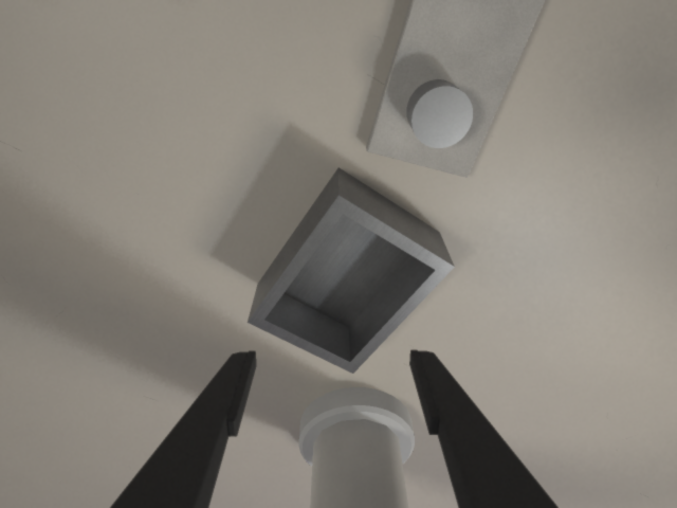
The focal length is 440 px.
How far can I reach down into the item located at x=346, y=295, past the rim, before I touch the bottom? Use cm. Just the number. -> 3.2
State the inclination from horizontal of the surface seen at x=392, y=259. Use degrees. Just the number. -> 0
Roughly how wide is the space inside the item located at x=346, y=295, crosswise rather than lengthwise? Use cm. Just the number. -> 5.9
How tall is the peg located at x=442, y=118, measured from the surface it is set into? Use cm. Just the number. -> 1.7
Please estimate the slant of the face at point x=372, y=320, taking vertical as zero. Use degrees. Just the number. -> 0
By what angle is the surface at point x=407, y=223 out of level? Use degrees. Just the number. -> 90
